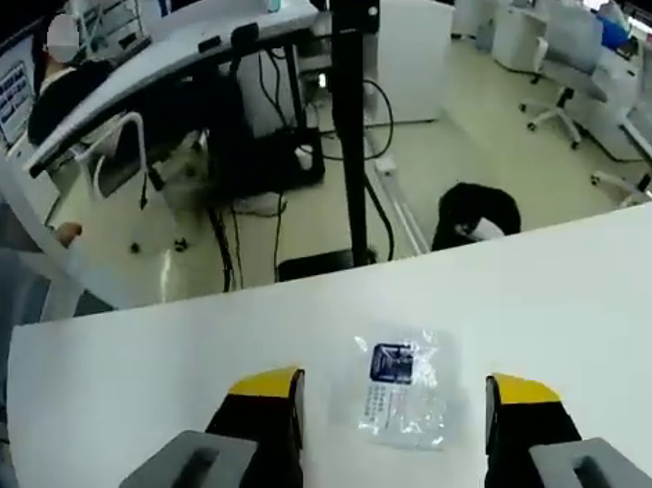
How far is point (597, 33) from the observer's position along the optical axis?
893 millimetres

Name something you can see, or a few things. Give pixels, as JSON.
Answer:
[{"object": "clear plastic sachet", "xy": [403, 391]}, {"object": "white table", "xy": [647, 308]}]

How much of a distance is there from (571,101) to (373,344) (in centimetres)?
215.1

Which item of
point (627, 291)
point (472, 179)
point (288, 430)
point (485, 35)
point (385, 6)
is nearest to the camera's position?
point (288, 430)

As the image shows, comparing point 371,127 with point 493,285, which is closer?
point 493,285

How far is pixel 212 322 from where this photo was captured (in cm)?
16.6

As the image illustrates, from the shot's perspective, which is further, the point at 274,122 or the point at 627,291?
the point at 274,122

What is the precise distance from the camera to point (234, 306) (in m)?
0.17

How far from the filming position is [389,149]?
1414 mm

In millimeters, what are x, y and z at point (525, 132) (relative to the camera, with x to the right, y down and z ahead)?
(1243, -738, 1459)

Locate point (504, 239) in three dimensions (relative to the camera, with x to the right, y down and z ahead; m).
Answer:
(0.120, -0.003, 0.173)

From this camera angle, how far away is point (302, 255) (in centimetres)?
112.1

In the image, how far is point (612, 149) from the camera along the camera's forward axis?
1218mm

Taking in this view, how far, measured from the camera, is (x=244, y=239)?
120.6 cm

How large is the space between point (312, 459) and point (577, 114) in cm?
217.4

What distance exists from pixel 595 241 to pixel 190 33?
331 millimetres

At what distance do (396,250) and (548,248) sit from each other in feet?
2.95

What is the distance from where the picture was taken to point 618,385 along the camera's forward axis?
94 millimetres
